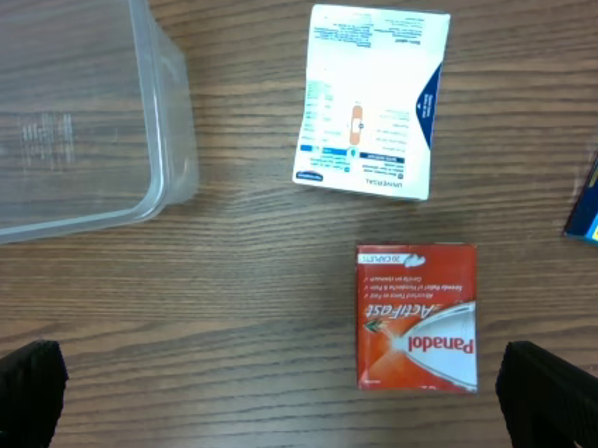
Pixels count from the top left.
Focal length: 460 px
Operator: Check whether the container near (x=11, y=109) lies right of the TCP. Yes or no?
Robot: no
Operator: Check whether the red box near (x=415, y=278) sits less than 36 centimeters away from the jaw tips. Yes or no?
Robot: yes
Operator: How much farther forward along the gripper's pointing direction is the container near (x=11, y=109) than the fingertips?
Robot: 26.2 centimeters.
